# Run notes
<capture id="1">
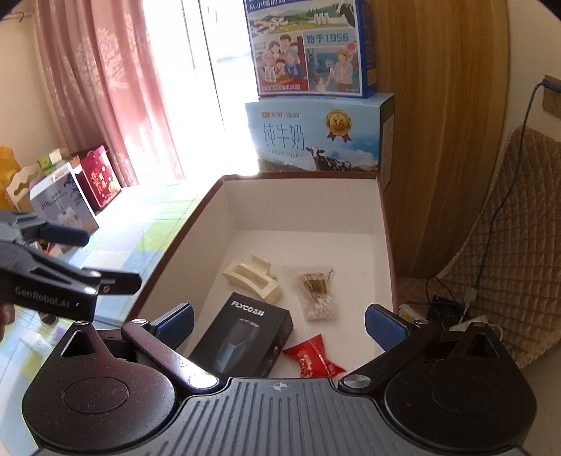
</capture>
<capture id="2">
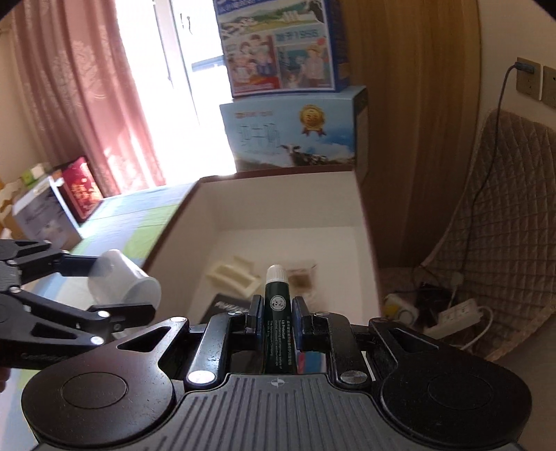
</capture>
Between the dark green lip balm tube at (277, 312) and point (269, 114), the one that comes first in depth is the dark green lip balm tube at (277, 312).
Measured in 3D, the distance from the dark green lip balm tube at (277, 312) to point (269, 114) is 406 mm.
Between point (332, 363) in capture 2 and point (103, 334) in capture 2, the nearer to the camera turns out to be point (332, 363) in capture 2.
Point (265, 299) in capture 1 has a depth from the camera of 333 mm.
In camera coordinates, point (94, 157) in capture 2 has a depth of 1391 mm.
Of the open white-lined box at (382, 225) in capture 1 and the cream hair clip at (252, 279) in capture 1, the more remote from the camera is the cream hair clip.
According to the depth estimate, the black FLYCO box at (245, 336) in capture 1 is 273 mm from the camera.
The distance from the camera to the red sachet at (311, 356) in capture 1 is 263 mm.
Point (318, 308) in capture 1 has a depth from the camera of 310 mm.
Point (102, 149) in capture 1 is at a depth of 617 mm.
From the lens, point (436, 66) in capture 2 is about 423 mm away.
